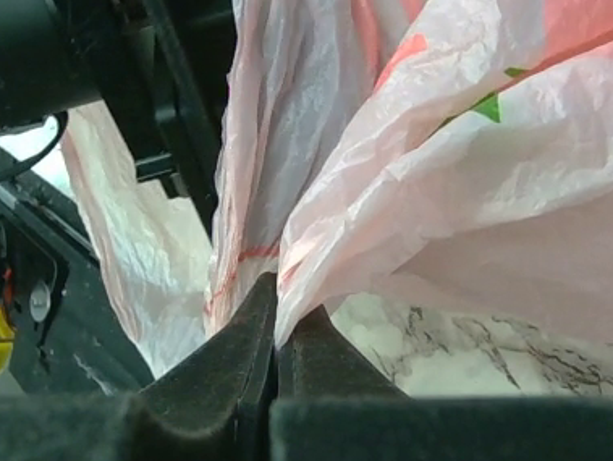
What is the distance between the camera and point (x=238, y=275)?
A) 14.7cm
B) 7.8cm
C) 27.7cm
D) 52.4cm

A

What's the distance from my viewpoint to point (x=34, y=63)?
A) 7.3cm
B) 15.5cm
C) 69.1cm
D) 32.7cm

B

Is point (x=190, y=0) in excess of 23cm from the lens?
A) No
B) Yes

A

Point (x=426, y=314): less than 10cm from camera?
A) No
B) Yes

A

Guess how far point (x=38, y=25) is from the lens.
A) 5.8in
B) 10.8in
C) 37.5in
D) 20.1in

A

